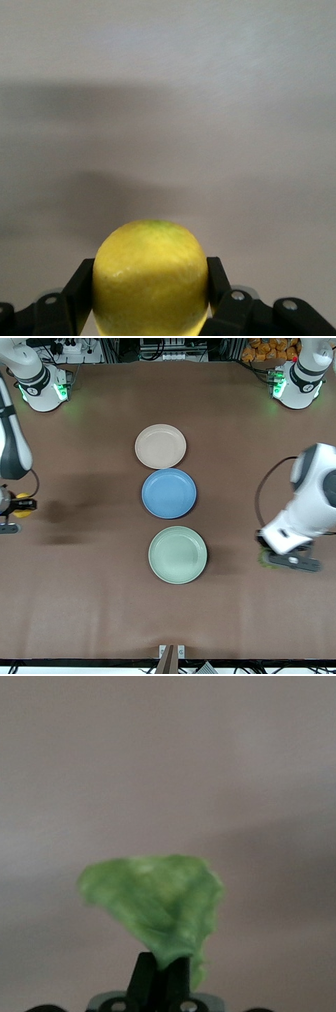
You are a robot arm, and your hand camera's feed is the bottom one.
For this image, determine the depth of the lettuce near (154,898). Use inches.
6.3
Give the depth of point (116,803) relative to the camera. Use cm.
36.7
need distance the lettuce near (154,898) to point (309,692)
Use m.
0.288
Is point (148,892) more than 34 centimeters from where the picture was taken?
no
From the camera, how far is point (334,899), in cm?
36.4
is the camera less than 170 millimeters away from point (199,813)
no
